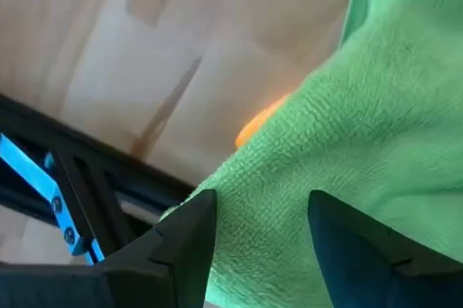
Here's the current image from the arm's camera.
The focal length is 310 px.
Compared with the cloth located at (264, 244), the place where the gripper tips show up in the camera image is higher.
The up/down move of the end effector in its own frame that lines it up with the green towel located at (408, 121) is 1 inch up.
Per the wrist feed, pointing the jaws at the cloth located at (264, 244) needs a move down.
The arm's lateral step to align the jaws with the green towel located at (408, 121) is 2 inches to the right.
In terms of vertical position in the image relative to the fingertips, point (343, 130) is further up.
